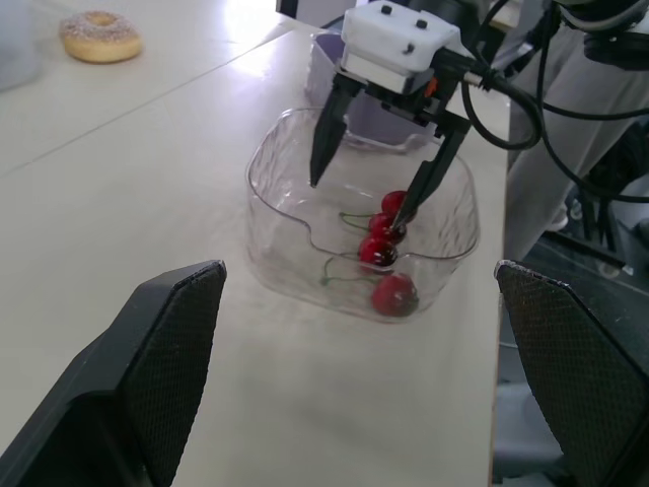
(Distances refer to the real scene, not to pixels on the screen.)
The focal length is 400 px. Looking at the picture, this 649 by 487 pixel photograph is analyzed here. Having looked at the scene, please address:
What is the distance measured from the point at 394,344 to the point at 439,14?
0.21 m

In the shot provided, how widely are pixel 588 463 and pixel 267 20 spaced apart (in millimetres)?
768

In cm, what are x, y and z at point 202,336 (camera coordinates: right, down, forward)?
(-2.6, 2.0, 8.4)

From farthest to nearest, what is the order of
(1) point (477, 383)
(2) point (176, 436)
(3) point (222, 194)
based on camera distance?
1. (3) point (222, 194)
2. (1) point (477, 383)
3. (2) point (176, 436)

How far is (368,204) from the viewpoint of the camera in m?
0.37

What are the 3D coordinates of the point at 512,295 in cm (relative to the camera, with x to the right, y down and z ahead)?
(4.4, 1.2, 9.3)

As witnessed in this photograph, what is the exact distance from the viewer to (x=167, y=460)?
6.8 centimetres

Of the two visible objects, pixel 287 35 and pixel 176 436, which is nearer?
pixel 176 436

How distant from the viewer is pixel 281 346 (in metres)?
0.25

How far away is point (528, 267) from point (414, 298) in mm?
186

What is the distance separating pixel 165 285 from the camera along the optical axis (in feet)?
0.25

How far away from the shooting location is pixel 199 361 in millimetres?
82

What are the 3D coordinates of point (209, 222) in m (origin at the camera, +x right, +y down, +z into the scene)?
(-0.091, -0.016, 0.312)

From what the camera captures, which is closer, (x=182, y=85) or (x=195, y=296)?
(x=195, y=296)

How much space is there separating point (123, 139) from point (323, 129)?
207 millimetres

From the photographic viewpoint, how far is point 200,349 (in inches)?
3.24

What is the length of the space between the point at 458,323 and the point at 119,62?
47.4cm

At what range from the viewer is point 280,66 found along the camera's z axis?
1.839 ft

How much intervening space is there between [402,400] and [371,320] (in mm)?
59

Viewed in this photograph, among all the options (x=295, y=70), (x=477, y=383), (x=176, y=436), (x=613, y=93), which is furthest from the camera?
(x=613, y=93)

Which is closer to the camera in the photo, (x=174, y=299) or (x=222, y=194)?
(x=174, y=299)

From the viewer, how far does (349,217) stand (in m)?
0.35

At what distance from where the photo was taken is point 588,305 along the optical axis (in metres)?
0.07
